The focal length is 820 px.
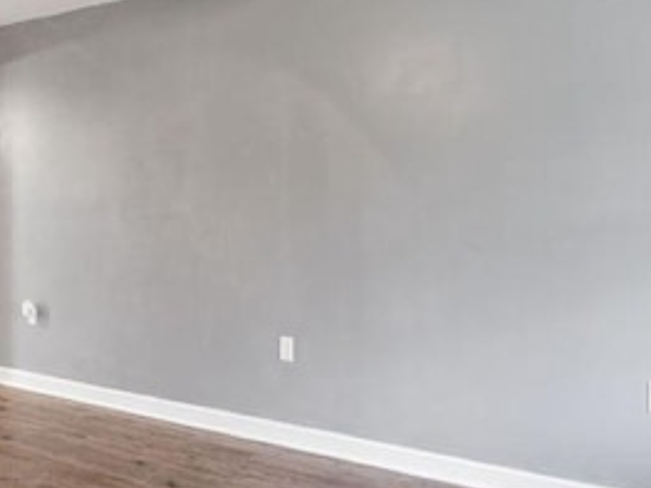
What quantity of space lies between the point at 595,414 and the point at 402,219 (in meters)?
1.18

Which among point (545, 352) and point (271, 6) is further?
point (271, 6)

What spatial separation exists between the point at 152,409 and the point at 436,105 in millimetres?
2397

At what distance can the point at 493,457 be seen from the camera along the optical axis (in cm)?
356

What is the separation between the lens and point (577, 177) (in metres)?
3.38

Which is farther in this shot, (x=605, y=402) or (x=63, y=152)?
(x=63, y=152)

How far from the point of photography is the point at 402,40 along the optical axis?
3.81m

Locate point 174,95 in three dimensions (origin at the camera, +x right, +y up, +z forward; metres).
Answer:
(-0.86, 0.83, 4.61)

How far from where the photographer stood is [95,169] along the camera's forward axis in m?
4.98

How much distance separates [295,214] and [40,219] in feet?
6.74

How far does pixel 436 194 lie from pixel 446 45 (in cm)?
65

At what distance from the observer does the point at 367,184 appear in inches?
154

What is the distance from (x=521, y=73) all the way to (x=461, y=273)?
0.88m

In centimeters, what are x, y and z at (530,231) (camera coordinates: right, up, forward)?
(85, 5, 348)

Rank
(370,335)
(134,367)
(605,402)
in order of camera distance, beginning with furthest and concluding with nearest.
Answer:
(134,367) > (370,335) > (605,402)

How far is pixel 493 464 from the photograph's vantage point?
3.56 metres

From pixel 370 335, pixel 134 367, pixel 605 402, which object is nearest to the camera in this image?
pixel 605 402

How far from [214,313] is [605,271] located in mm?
2076

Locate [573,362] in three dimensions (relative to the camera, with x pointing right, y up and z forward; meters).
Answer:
(0.99, -0.48, 3.38)

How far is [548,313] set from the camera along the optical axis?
3440mm

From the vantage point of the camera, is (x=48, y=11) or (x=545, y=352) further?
(x=48, y=11)

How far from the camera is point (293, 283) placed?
4.17 metres

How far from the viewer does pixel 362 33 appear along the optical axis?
393cm
